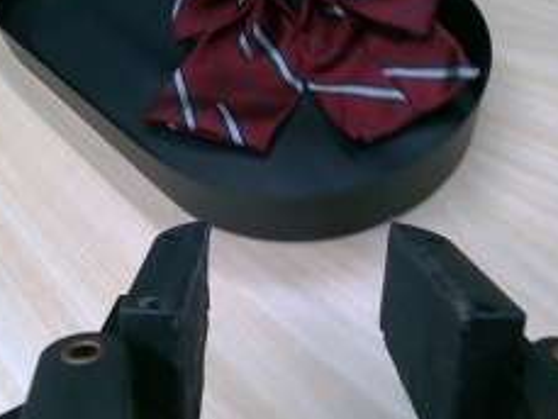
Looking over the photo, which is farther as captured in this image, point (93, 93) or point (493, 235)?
point (93, 93)

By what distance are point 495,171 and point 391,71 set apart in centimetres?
6.1

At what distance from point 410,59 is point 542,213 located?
8.3cm

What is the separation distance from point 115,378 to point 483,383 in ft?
0.162

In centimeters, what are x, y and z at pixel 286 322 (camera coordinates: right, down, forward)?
(0.2, 4.0, 18.4)

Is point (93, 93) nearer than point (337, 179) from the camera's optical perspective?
No

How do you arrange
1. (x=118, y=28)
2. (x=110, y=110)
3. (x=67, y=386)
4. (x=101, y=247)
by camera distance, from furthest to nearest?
(x=118, y=28) > (x=110, y=110) > (x=101, y=247) > (x=67, y=386)

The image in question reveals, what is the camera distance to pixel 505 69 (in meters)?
0.247

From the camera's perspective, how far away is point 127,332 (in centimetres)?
7.1

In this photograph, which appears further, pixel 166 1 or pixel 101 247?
pixel 166 1

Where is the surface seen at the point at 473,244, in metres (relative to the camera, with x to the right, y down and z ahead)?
(0.070, 0.013, 0.196)

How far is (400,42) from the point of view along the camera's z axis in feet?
0.768

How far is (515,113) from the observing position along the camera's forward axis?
23.1 cm

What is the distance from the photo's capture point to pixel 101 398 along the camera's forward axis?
59mm

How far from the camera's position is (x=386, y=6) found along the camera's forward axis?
0.227 m

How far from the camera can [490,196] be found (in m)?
0.208

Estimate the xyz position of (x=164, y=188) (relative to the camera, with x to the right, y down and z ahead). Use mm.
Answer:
(-48, -9, 217)

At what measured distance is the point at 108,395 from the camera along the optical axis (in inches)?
2.34

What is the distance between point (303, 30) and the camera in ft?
0.802

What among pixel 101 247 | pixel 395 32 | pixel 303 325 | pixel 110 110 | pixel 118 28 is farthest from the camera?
pixel 118 28

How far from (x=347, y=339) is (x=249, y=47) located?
0.146m

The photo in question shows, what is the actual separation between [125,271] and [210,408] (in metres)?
0.065

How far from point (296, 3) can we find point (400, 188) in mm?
107
